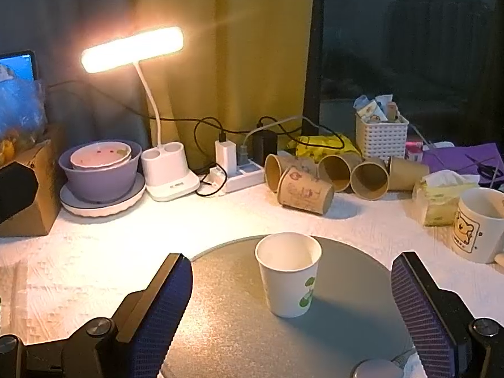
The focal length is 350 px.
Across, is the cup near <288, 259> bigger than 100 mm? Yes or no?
no
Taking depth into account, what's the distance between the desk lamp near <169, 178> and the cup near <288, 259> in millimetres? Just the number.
359
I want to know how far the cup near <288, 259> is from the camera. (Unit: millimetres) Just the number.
402
